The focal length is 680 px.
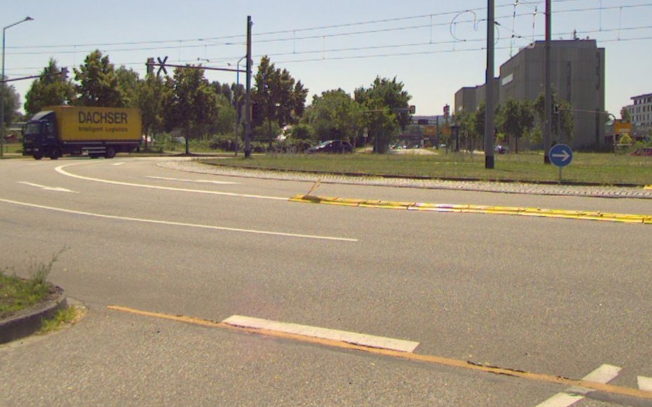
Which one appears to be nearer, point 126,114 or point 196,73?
point 126,114

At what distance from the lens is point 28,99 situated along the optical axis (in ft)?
210

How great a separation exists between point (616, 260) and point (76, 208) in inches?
352

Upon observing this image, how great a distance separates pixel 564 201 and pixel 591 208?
1.77 meters

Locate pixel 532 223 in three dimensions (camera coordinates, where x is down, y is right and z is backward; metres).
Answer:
(0.28, 3.10, -10.70)

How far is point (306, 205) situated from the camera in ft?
41.9

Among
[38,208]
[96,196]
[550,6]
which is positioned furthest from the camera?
[550,6]

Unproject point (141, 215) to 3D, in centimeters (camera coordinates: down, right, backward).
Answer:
(19, -307, -1128)

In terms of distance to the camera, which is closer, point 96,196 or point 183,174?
point 96,196

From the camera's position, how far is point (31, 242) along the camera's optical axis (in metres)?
8.66

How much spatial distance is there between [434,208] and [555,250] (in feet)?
13.2

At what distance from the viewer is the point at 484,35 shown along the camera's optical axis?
27100 mm

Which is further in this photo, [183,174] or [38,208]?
[183,174]

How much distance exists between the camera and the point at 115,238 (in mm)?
9073

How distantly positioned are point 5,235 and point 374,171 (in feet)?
42.4

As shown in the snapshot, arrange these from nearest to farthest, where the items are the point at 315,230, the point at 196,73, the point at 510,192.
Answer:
the point at 315,230 < the point at 510,192 < the point at 196,73

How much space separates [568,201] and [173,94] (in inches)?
2347

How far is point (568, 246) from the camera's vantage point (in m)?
8.86

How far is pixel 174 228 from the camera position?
32.8 feet

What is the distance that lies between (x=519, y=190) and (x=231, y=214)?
7.61 m

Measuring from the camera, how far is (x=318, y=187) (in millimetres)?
16509

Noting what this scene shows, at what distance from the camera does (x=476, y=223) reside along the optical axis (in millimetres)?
10646

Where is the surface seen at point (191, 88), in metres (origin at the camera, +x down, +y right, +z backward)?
(-10.90, -13.36, -66.33)
